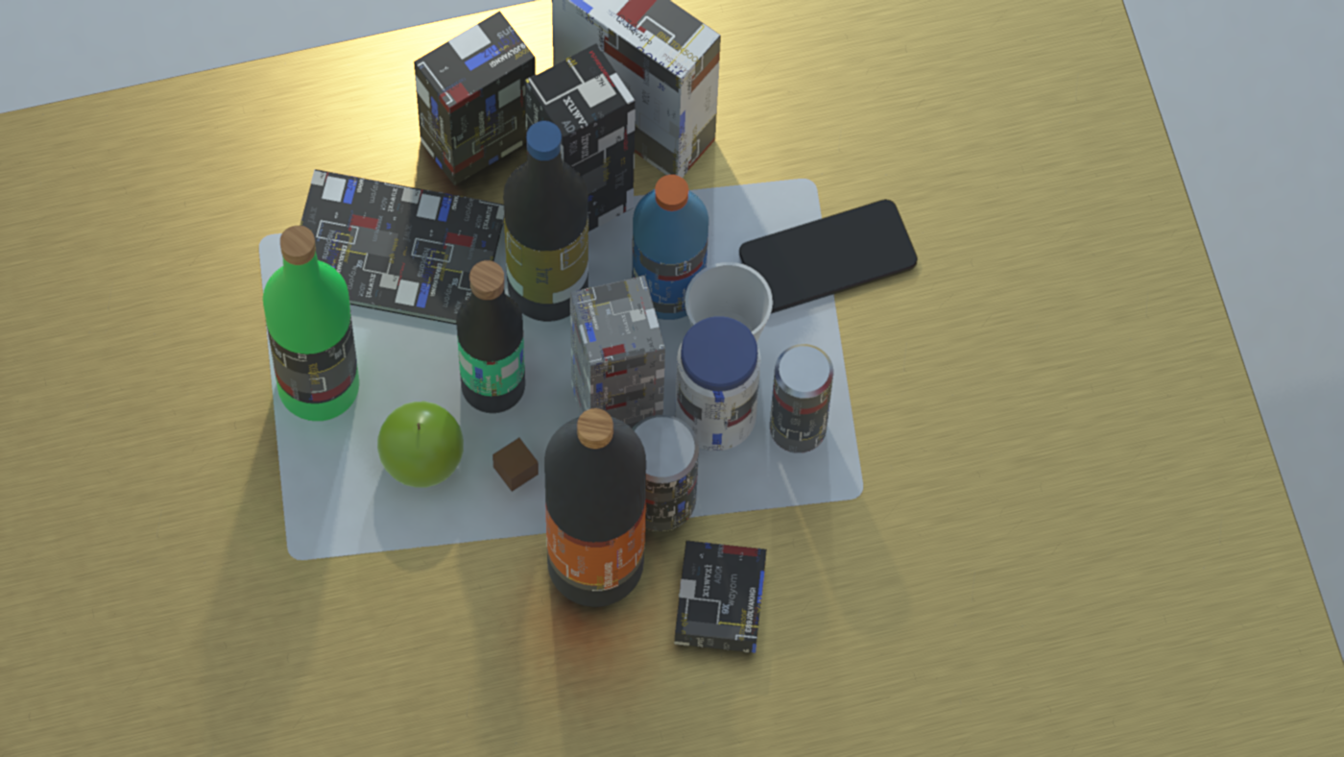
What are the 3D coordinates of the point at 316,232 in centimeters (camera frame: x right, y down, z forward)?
(-33.3, -13.6, 396.2)

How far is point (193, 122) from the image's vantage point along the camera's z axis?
4.021 meters

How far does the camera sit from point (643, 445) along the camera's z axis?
147.93 inches

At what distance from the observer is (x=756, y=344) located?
3774 mm

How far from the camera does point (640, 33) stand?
3.832 m

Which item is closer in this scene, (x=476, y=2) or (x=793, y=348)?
(x=793, y=348)

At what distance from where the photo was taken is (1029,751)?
3.775 m

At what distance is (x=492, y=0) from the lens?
4867mm

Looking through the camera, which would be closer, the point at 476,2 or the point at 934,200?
the point at 934,200

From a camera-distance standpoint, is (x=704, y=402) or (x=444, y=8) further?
(x=444, y=8)

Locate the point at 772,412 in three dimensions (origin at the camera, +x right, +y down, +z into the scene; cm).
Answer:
(9.1, 3.1, 384.9)

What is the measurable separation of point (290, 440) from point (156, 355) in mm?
153

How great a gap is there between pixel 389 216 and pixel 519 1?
945 mm

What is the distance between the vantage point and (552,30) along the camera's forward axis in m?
3.920

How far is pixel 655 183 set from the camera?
4.002 m

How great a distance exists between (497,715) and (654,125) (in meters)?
0.575

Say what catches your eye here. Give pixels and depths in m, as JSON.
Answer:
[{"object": "bottle", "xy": [545, 229], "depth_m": 3.767}]

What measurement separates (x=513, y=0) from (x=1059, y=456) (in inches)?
48.19
